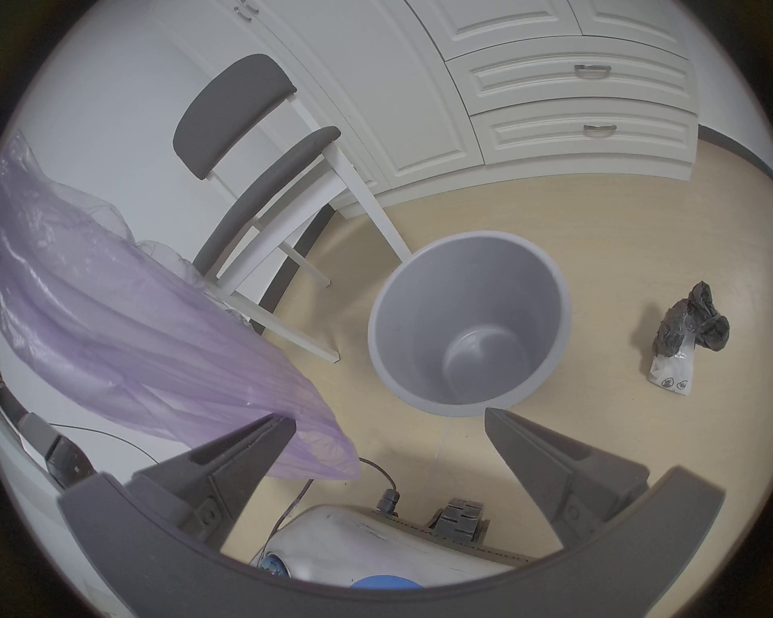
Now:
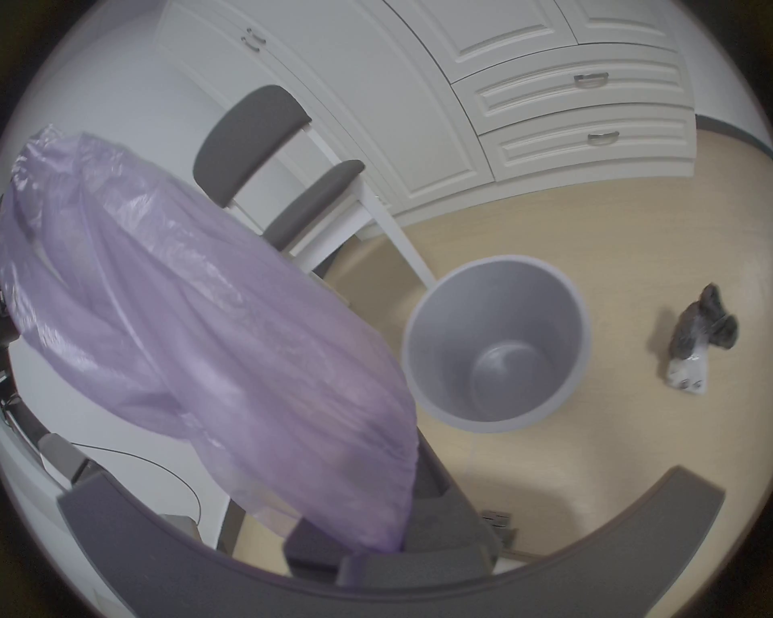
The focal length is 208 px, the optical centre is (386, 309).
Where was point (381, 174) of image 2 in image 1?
[368, 150]
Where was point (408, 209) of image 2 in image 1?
[394, 188]
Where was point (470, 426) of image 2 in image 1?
[434, 409]
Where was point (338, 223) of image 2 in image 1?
[311, 192]
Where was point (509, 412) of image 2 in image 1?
[483, 397]
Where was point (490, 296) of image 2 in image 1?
[468, 275]
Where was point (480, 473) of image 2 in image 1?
[452, 459]
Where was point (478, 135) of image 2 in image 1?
[470, 115]
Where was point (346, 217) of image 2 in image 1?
[319, 185]
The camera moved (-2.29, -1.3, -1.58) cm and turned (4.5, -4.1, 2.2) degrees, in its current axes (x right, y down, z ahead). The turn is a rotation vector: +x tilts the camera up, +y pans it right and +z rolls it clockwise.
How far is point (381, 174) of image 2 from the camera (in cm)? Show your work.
Match in image 1: (368, 150)
Lens distortion: too large to triangulate
Depth ≈ 76.4 cm
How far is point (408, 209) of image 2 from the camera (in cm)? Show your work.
Match in image 1: (394, 188)
Lens distortion: too large to triangulate
Depth ≈ 89.2 cm
